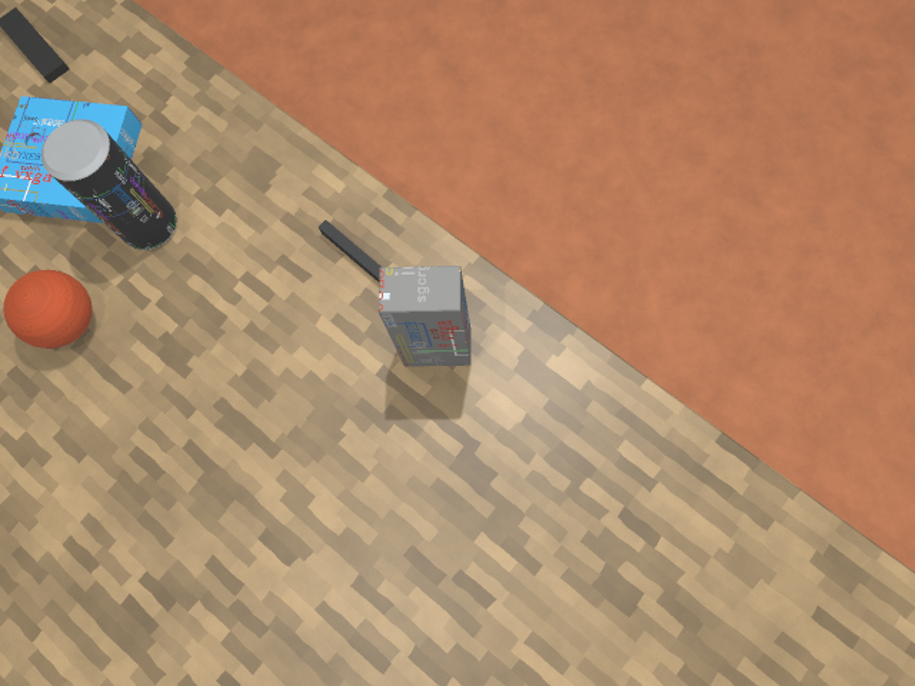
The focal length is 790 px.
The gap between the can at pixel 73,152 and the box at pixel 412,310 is 23 centimeters.
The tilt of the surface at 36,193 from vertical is 89°.
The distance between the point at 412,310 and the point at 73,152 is 29 centimeters.
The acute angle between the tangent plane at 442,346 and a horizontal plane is 90°.
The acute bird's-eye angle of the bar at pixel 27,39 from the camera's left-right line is 48°.
